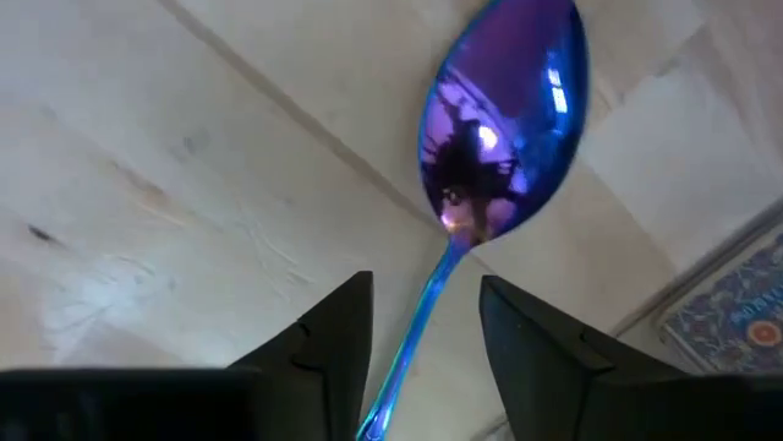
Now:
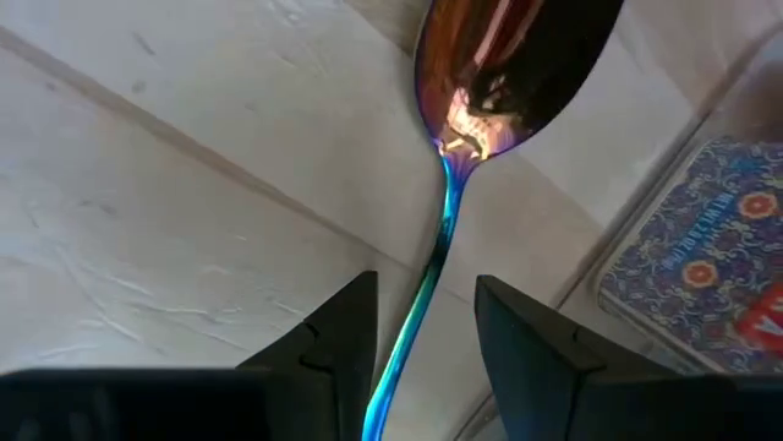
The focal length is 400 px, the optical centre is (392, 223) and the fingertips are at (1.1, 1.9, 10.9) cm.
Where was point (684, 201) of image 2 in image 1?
[766, 265]
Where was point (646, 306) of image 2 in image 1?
[706, 350]
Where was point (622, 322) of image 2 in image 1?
[678, 357]
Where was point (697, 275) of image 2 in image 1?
[762, 333]
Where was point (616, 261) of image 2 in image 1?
[684, 304]
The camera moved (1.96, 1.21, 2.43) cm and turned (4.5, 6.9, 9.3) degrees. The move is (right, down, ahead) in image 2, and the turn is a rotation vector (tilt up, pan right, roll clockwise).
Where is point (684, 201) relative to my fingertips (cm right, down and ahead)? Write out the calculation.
In image 1: (766, 265)
Lens distortion: small
Without the rotation = (766, 265) rotated by (-4.5, -6.9, -9.3) degrees = (690, 239)
Shift in y = 239 - 201 = 38 px
Pixels from centre = 239 - 223 = 16 px
Depth = (focal length * move down - pixels from centre * move ahead) / shift = (400 * 1.21 - 16 * 2.43) / 38 = (484 - 38.88) / 38 = 445.12 / 38 = 11.7 cm
Right of the camera ~ 8.7 cm
Down from the camera ~ -0.6 cm
Offset = (right, down, depth) - fingertips = (8.7, -0.6, 11.7) - (1.1, 1.9, 10.9) = (7.6, -2.5, 0.8) cm
If I closed now, would that point be between the fingertips? no
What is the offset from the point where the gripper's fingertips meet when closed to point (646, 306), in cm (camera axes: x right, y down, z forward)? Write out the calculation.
In image 1: (706, 350)
Lens distortion: small
Without the rotation = (706, 350) rotated by (-4.5, -6.9, -9.3) degrees = (658, 327)
Shift in y = 327 - 306 = 21 px
Pixels from centre = 327 - 223 = 104 px
Depth = (focal length * move down - pixels from centre * move ahead) / shift = (400 * 1.21 - 104 * 2.43) / 21 = (484 - 252.72) / 21 = 231.28 / 21 = 11.0 cm
Right of the camera = (x - centre x) * depth / focal length = (646 - 392) * 11.0 / 400 = 7.0 cm
Down from the camera = (y - centre y) * depth / focal length = (306 - 223) * 11.0 / 400 = 2.3 cm
Offset = (right, down, depth) - fingertips = (7.0, 2.3, 11.0) - (1.1, 1.9, 10.9) = (5.9, 0.4, 0.1) cm
If I closed now, would that point be between the fingertips? no
